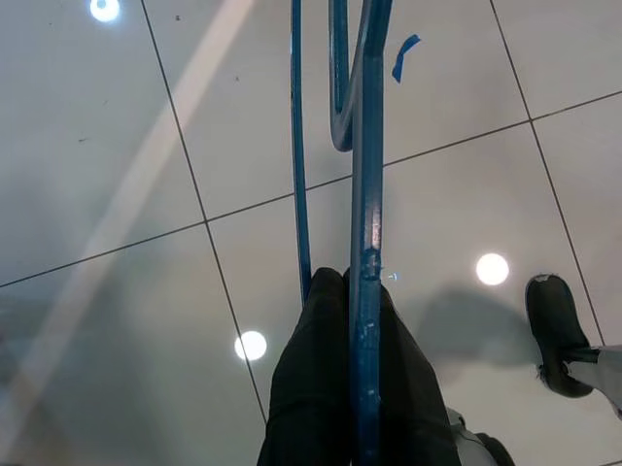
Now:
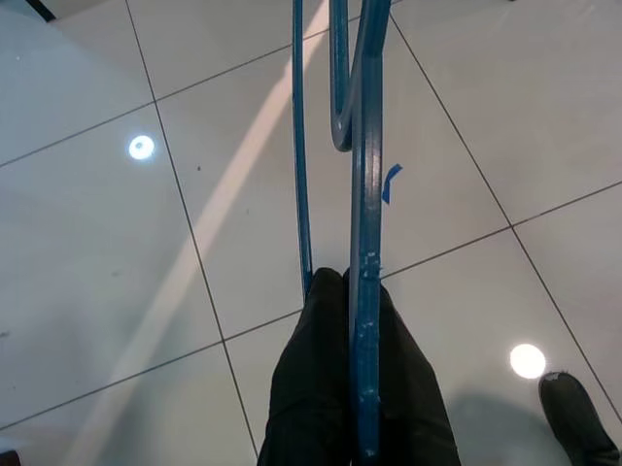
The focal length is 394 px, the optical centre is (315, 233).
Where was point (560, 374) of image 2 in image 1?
[550, 276]
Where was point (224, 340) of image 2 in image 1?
[207, 220]
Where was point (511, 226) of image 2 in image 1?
[530, 120]
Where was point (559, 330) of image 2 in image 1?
[557, 234]
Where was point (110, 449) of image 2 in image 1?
[88, 322]
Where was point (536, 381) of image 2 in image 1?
[525, 281]
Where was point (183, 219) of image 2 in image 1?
[159, 82]
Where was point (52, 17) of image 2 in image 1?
out of view
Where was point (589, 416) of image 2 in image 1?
[569, 316]
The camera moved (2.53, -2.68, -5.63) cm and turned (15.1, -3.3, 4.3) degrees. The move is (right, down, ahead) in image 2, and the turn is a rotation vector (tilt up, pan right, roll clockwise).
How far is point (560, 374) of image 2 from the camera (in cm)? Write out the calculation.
Same point in image 1: (550, 276)
Lens distortion: small
With the camera's turn undone = (550, 276) rotated by (-15.1, 3.3, -4.3) degrees = (605, 370)
Disparity in x = 605 - 560 = 45 px
Pixels from centre = 605 - 315 = 290 px
Depth = (focal length * move right - pixels from centre * move ahead) / disparity = (394 * 2.53 - 290 * (-5.63)) / 45 = (996.82 - (-1632.7)) / 45 = 2629.52 / 45 = 58.4 cm
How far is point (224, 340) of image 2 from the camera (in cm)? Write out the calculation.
Same point in image 1: (207, 220)
Lens distortion: small
With the camera's turn undone = (207, 220) rotated by (-15.1, 3.3, -4.3) degrees = (232, 332)
Disparity in x = 232 - 224 = 8 px, too small to triangulate
Depth by eye: about 67.8 cm
